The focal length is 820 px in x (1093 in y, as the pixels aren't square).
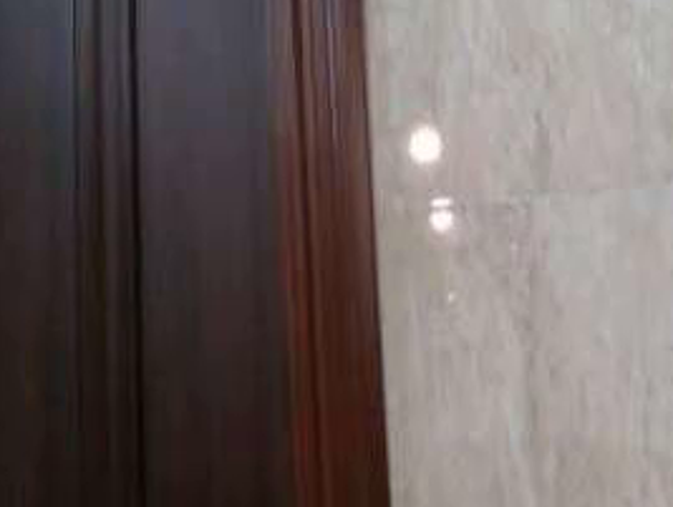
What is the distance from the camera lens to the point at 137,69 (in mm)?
670

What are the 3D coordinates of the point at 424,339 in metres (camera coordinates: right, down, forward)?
(0.057, 0.041, 0.513)

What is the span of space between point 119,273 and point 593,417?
363 mm

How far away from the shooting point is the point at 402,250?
525 millimetres

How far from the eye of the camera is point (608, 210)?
0.506 m

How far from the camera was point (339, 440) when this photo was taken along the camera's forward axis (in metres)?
0.482

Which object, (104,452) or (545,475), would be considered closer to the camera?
(545,475)

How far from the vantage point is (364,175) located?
19.84 inches

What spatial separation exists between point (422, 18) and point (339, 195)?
0.369 ft

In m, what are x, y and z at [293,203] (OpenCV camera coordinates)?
(-0.024, -0.022, 0.518)

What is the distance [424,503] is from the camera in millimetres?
497

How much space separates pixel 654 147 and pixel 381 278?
0.187 meters

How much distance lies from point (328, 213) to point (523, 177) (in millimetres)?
125

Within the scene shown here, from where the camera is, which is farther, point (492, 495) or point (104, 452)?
point (104, 452)

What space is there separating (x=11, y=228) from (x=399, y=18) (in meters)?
0.325

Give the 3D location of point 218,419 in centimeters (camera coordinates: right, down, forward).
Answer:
(-8.4, 9.2, 61.9)

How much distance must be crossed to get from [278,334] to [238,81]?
194 millimetres

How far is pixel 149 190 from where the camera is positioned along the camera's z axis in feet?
2.147

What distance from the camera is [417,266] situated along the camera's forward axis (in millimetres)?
522

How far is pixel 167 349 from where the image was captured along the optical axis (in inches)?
24.97
